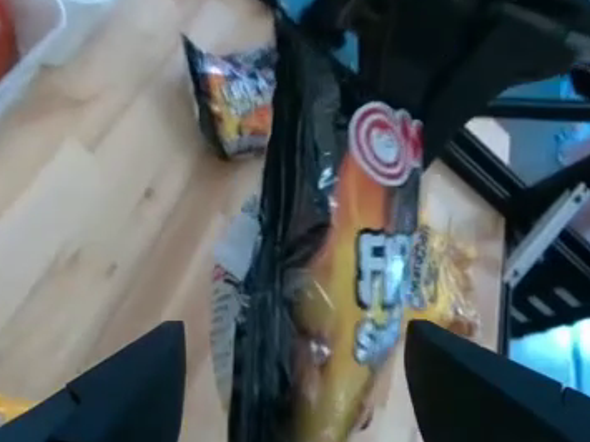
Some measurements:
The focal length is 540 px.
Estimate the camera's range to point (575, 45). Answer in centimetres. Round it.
roughly 18cm

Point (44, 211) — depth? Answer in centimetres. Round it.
roughly 37cm

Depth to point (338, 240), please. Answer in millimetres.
roughly 133mm

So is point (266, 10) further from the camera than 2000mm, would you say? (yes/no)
no

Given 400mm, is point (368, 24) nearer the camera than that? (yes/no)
yes

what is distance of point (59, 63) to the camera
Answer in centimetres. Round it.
roughly 43cm

